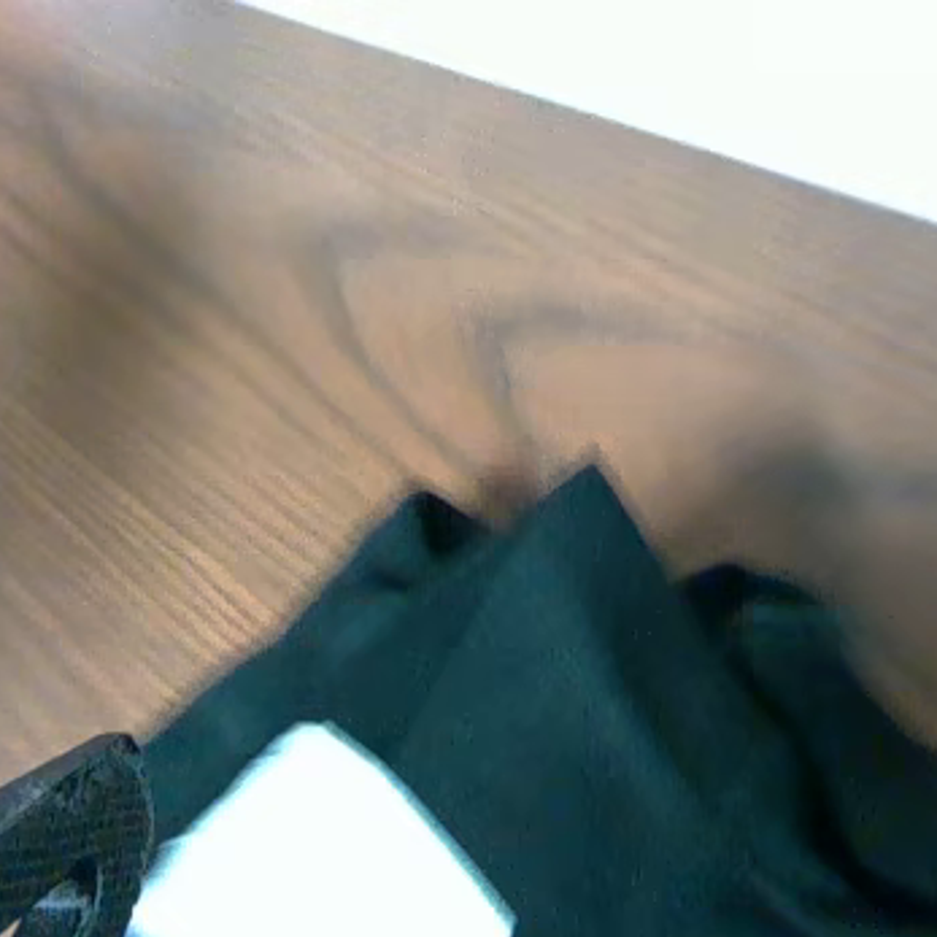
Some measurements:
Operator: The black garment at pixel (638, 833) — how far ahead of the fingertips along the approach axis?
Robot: Approx. 57 millimeters.
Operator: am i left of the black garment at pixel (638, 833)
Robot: yes
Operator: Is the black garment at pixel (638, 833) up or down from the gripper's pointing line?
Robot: Down.
